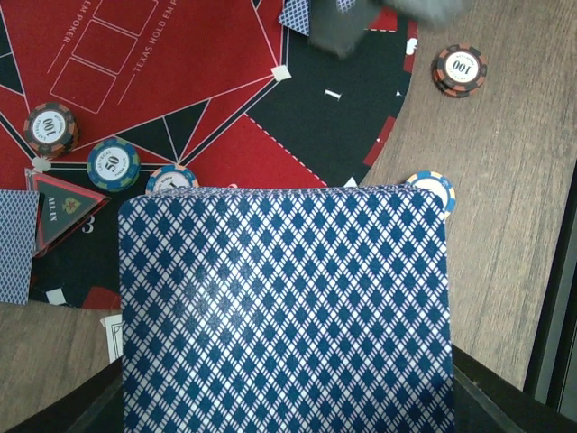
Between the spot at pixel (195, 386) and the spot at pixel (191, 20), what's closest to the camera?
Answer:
I'd say the spot at pixel (195, 386).
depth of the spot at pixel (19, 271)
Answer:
Somewhere near 260 millimetres.
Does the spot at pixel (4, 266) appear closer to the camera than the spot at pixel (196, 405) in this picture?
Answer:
no
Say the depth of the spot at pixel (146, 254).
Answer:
The camera is 63 millimetres from the spot at pixel (146, 254).
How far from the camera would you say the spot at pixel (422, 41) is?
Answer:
I'd estimate 289 millimetres.
